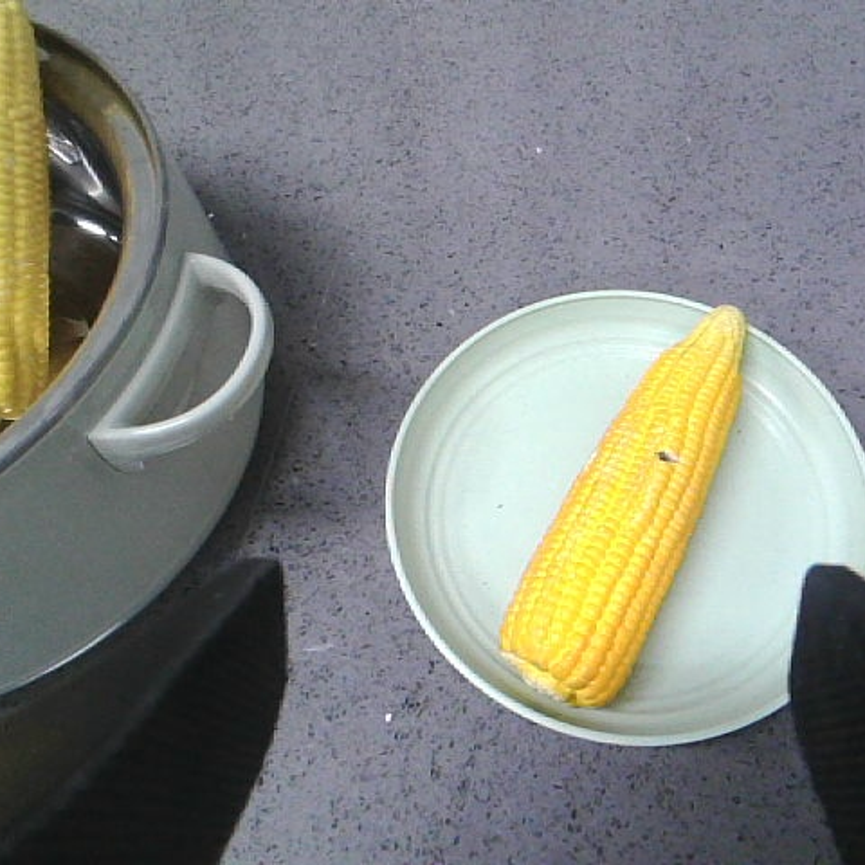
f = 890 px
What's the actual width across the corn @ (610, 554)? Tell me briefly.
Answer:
The span of the corn @ (610, 554) from edge to edge is 47 millimetres.
